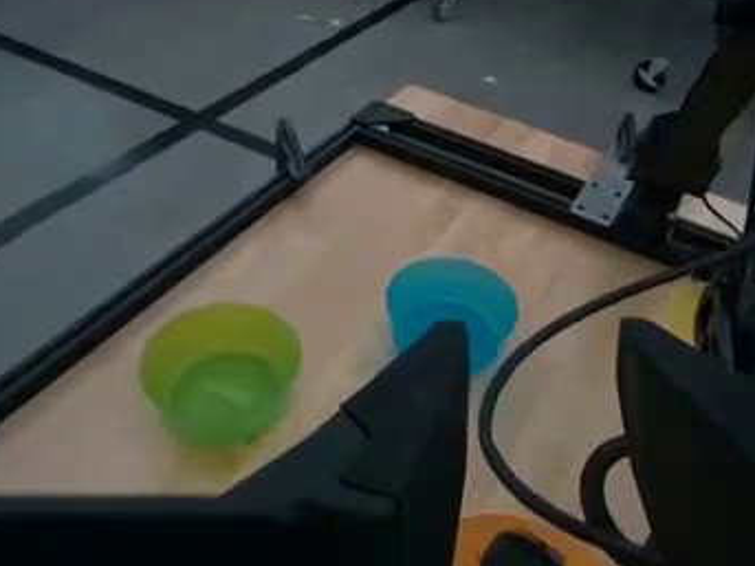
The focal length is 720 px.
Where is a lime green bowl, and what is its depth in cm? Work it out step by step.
Location: (219, 371)
Edge pixels: (139, 375), (296, 375)
Size in the image = 296 − 139 = 157 px
Physical size ≈ 11.7 cm
Distance = focal length × physical size ÷ size in the image = 720 × 11.7 ÷ 157 = 53.7 cm
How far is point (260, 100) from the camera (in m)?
2.354
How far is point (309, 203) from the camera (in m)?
0.793
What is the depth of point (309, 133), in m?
2.251
